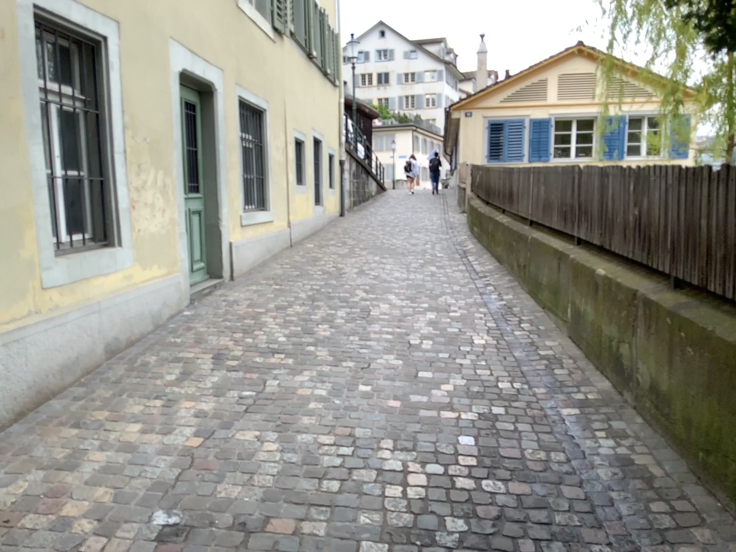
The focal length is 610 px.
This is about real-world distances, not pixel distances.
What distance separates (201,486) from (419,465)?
0.99 m

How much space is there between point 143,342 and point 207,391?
1.16 m

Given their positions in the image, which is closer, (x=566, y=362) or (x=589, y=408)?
(x=589, y=408)

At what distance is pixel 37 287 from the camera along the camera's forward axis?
331 cm

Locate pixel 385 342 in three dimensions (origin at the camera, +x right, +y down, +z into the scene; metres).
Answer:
(0.18, 0.51, 4.72)

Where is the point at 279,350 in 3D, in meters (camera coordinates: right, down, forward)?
(-0.61, 0.55, 4.45)

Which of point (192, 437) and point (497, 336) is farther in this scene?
point (497, 336)

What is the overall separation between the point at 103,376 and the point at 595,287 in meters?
3.26

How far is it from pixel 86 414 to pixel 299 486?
1.38m

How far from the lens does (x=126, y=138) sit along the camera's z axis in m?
4.34

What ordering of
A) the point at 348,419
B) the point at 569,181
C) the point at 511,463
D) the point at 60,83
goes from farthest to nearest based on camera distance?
the point at 569,181 → the point at 60,83 → the point at 348,419 → the point at 511,463

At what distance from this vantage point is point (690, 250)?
113 inches

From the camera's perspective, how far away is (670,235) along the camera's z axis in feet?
10.3

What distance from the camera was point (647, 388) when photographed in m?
3.25

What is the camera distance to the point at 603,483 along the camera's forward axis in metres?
2.72

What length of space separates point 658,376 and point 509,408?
83cm

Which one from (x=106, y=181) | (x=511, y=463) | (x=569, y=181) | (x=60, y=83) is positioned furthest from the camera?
(x=569, y=181)

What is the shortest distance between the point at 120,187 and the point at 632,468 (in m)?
3.66

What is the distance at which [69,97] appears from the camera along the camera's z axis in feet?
13.2

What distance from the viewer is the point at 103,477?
2652 millimetres

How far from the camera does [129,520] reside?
7.73 feet

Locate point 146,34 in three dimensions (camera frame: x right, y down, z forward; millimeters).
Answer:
(-1672, -1879, 4707)
